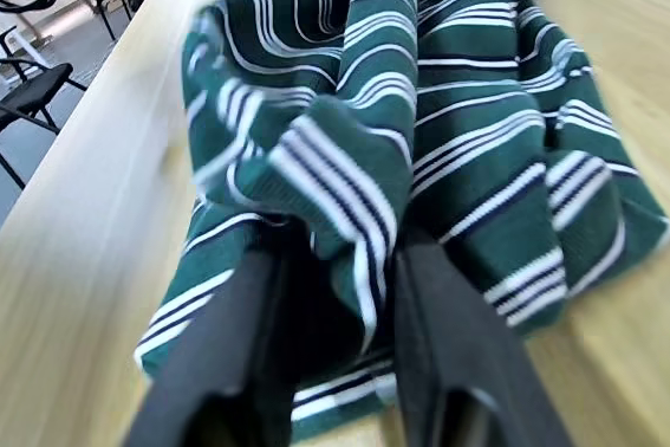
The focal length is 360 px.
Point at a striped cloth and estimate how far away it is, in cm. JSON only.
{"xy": [371, 91], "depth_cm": 10.1}
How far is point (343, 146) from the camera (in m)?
0.081
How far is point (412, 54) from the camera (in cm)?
11.4
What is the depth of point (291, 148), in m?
0.077
